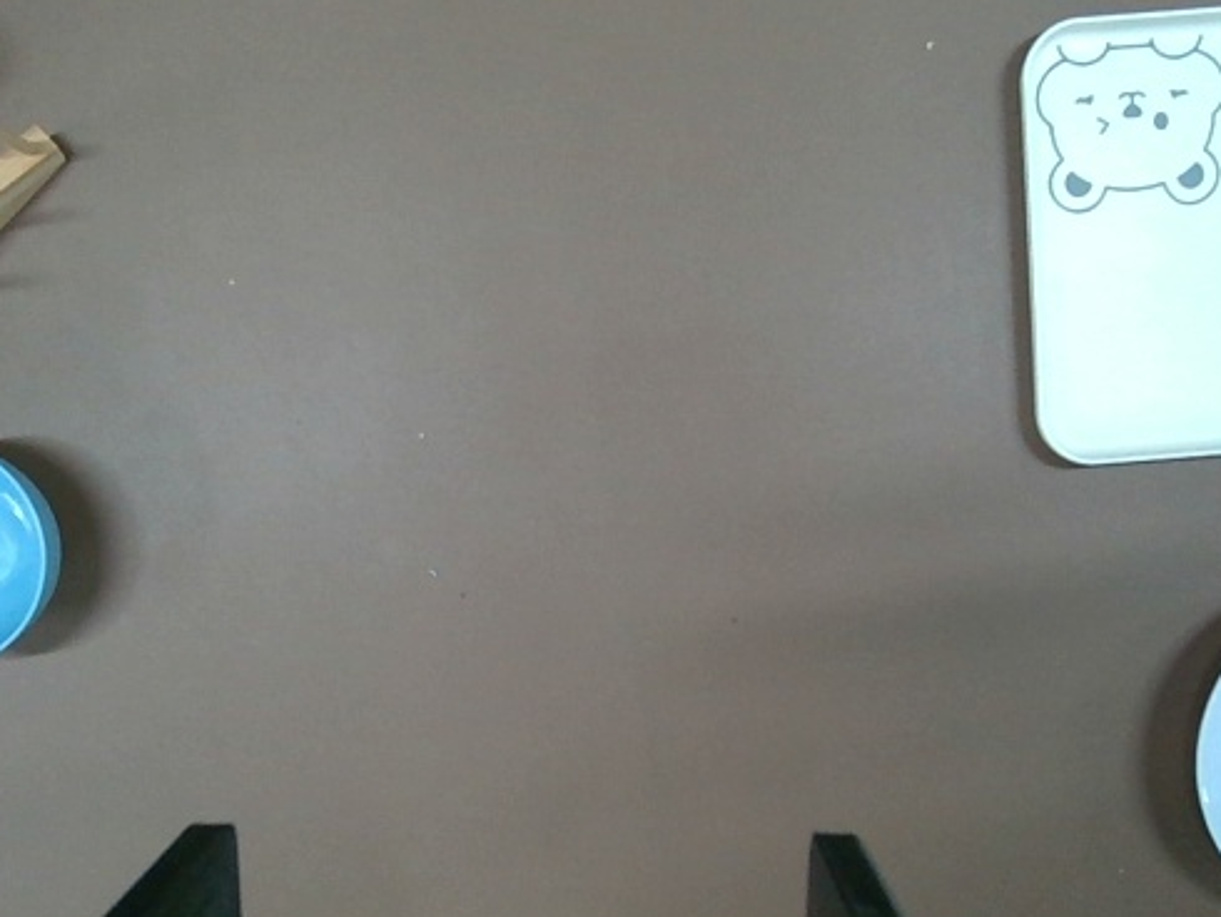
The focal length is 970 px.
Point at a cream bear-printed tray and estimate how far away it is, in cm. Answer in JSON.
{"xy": [1194, 143], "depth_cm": 58.4}
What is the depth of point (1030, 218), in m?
0.588
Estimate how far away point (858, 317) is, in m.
0.594
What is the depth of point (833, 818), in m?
0.615
